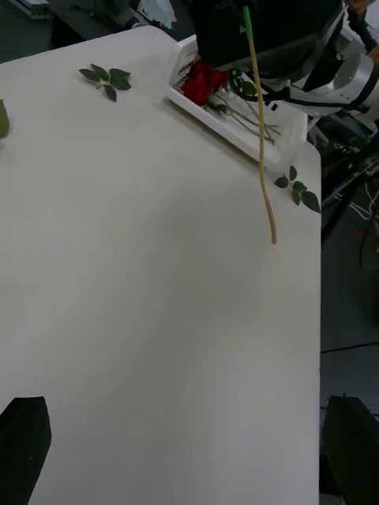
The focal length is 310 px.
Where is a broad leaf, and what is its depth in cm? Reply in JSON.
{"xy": [311, 200], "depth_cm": 82.5}
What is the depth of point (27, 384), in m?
0.293
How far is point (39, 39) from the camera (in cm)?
210.3
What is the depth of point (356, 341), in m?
1.866
